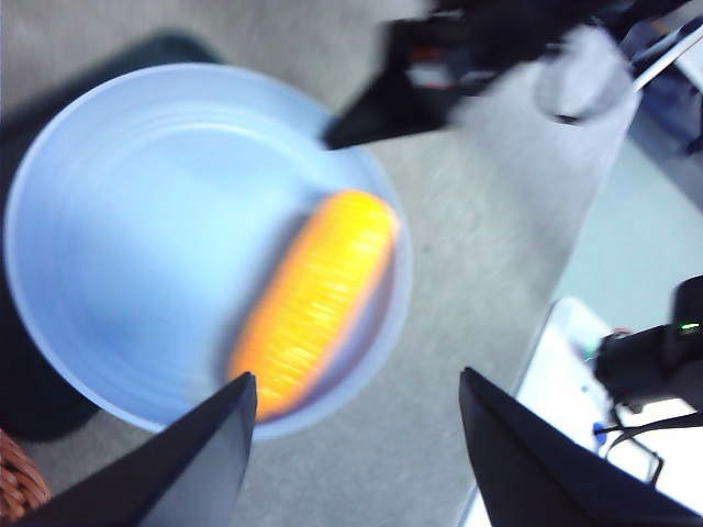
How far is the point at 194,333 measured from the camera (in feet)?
0.956

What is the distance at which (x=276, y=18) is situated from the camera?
449 mm

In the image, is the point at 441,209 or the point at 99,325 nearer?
the point at 99,325

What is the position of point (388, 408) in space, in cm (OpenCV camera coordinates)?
(2.0, 10.4, 35.9)

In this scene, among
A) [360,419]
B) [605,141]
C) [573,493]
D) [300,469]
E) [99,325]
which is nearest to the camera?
[573,493]

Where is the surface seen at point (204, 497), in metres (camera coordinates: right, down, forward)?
(-0.028, 0.043, 0.092)

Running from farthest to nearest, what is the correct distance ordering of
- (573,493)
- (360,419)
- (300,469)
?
1. (360,419)
2. (300,469)
3. (573,493)

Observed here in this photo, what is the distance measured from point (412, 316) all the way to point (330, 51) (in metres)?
0.260

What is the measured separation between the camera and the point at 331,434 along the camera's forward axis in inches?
13.09

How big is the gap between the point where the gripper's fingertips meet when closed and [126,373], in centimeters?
19.6

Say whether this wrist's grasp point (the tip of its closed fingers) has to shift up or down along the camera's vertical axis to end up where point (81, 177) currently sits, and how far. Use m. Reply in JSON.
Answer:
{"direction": "up", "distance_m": 0.079}

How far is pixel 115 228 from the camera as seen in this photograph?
28.1 cm

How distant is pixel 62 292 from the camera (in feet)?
0.861

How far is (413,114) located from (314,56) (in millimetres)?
203

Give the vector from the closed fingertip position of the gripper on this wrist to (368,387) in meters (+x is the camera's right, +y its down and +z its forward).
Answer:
(0.005, 0.059, 0.234)

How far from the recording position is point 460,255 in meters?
0.447

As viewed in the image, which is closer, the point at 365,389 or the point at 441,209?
the point at 365,389

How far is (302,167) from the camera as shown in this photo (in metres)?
0.362

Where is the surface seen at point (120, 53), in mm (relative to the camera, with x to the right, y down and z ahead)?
(-170, -150, 356)

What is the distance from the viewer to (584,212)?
1.838 ft

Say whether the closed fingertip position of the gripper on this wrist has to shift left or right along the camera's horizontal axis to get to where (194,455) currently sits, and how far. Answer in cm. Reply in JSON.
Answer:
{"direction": "left", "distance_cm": 2.9}

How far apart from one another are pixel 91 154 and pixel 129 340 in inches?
4.34

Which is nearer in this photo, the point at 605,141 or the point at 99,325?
the point at 99,325

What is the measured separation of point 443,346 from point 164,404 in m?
0.216

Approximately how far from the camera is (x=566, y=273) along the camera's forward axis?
0.504 metres

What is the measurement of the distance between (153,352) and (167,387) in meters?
0.021

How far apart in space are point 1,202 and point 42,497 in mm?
159
